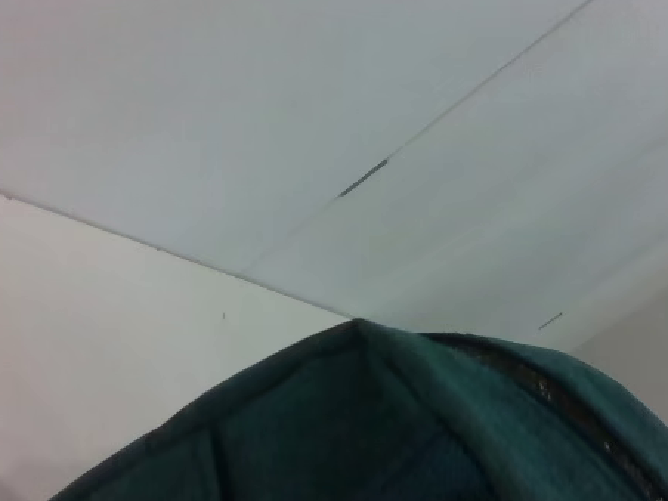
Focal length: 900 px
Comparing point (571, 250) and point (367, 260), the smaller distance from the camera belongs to point (367, 260).
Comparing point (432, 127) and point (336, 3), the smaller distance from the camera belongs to point (336, 3).
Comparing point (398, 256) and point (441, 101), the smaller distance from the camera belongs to point (441, 101).
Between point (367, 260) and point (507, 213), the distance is 15.7 cm.
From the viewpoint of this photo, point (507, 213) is 84.6 cm away.
